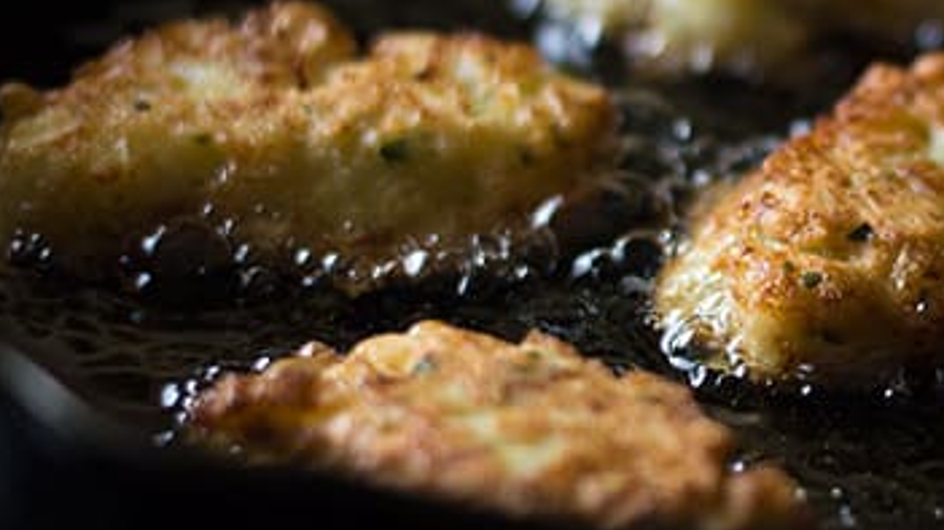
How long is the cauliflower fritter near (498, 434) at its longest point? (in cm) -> 7.5 cm
